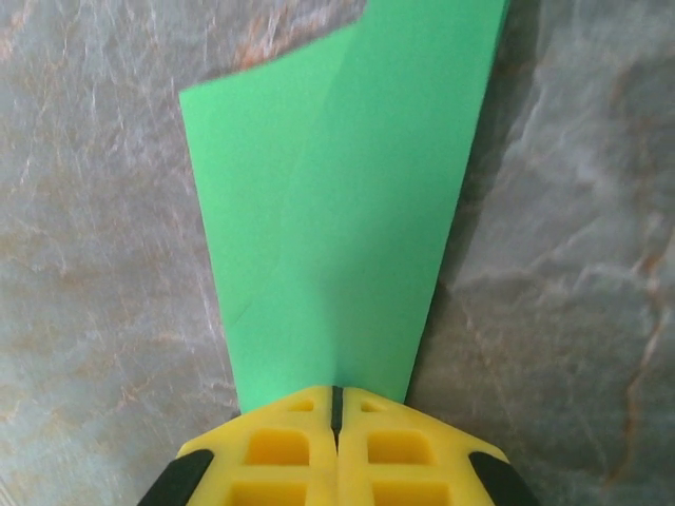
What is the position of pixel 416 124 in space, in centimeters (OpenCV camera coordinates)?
(1.2, -2.1, 6.8)

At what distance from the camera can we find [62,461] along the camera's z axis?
271 millimetres

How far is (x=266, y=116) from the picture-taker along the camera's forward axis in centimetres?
8.9

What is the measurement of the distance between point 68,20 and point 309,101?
4.65 inches

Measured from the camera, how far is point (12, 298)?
0.875ft

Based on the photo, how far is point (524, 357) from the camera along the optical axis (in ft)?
0.220

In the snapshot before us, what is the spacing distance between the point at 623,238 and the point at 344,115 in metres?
0.049

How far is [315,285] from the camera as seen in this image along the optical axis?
9.0 cm

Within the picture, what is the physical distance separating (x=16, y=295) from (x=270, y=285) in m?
0.249

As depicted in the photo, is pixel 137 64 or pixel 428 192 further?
pixel 137 64

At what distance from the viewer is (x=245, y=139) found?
0.094 meters

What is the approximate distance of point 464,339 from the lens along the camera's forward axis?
0.073 metres

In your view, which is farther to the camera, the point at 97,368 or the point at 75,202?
the point at 97,368

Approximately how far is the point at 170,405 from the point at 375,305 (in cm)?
11.0

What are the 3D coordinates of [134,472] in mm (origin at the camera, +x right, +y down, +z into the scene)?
(-97, 105, 192)

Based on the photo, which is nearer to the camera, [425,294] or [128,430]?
[425,294]

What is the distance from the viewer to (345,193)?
79 mm

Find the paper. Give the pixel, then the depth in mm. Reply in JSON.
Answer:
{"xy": [338, 211], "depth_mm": 81}
